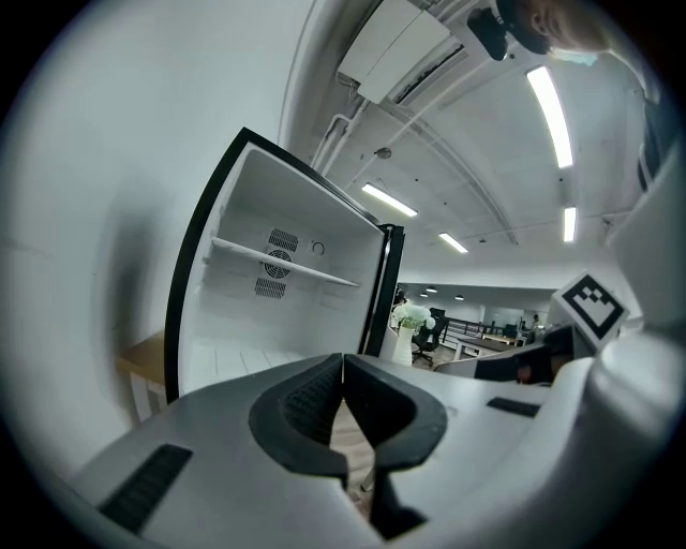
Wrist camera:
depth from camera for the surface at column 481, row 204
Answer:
293.4cm
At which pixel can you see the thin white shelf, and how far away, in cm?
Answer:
column 277, row 262, 28.9cm
